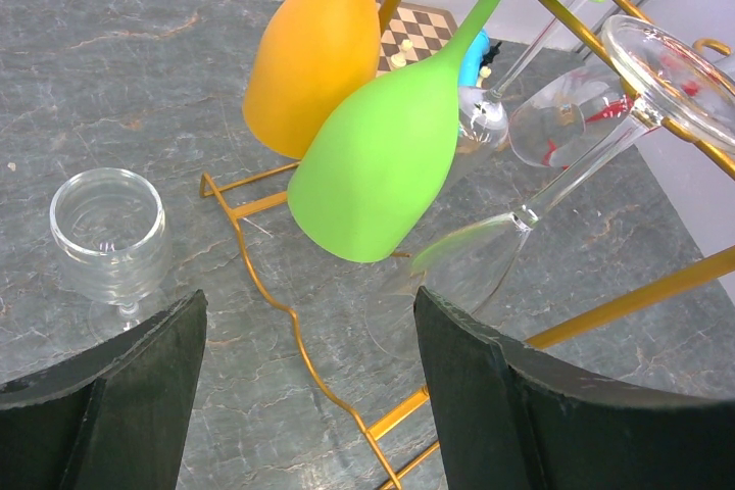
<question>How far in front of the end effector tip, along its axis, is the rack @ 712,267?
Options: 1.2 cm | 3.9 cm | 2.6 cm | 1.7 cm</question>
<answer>3.9 cm</answer>
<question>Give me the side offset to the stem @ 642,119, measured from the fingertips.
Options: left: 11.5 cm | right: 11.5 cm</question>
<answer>right: 11.5 cm</answer>
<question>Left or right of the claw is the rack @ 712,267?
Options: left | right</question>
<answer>right</answer>
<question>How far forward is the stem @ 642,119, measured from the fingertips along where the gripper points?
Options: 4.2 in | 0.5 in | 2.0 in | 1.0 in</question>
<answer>2.0 in</answer>
